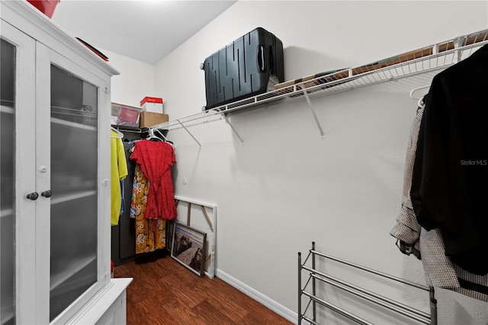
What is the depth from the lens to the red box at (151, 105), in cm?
273.6
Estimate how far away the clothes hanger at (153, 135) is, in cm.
252.7
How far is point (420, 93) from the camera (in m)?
1.038
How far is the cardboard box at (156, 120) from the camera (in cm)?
266.0
